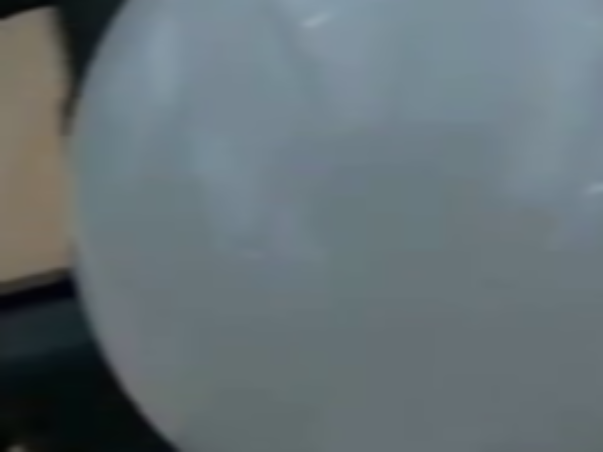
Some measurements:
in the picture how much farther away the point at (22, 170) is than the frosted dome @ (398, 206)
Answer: 310 mm
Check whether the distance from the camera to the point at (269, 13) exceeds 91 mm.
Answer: no
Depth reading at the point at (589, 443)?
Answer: 61 mm
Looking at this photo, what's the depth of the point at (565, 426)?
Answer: 60 mm
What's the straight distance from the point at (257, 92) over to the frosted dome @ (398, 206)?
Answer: 14 mm
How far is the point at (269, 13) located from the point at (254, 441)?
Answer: 34 mm
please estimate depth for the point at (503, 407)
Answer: 59 mm
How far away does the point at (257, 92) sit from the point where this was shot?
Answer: 61 mm
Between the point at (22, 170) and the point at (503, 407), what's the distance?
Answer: 344 mm
